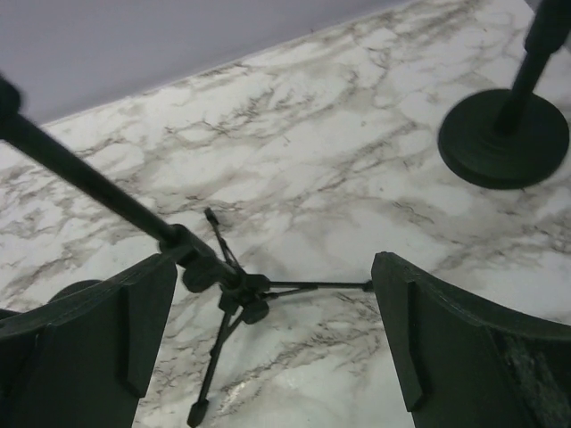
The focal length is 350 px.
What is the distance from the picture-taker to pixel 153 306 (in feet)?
0.409

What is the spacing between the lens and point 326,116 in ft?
1.313

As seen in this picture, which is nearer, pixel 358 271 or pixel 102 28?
pixel 358 271

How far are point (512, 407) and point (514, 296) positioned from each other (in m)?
0.257

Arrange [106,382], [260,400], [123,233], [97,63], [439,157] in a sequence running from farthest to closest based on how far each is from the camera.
[97,63] → [123,233] → [439,157] → [260,400] → [106,382]

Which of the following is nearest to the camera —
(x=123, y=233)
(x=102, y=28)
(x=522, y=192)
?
(x=522, y=192)

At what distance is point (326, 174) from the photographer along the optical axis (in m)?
0.367

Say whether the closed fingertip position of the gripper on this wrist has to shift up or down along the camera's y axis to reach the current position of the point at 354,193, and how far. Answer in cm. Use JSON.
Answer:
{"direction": "up", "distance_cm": 4.2}

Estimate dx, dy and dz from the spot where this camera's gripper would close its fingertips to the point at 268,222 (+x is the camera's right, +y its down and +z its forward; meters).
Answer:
(-0.013, -0.013, 0.209)

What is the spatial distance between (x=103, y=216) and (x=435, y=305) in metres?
0.418

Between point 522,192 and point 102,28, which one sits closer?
point 522,192

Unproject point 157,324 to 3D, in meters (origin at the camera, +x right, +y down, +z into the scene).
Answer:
(-0.048, 0.040, 0.127)

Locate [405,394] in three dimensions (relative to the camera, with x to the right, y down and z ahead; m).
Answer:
(0.038, 0.057, 0.112)

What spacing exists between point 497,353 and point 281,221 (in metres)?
0.297

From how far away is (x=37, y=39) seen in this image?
42.2 centimetres

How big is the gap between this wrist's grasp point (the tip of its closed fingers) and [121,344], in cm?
6.7

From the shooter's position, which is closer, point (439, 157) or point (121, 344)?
point (121, 344)

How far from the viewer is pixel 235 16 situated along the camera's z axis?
17.29 inches

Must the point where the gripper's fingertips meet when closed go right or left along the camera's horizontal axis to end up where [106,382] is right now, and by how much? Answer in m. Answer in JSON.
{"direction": "left", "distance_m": 0.042}

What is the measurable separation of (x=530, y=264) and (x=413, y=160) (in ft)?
0.450

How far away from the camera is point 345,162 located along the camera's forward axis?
368mm

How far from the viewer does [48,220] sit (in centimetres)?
43.5

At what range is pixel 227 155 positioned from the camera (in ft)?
1.345

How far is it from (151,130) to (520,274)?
0.442 metres

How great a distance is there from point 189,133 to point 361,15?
276mm

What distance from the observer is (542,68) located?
25.4cm

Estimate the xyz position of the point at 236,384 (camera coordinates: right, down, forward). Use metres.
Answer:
(-0.044, 0.144, 0.297)
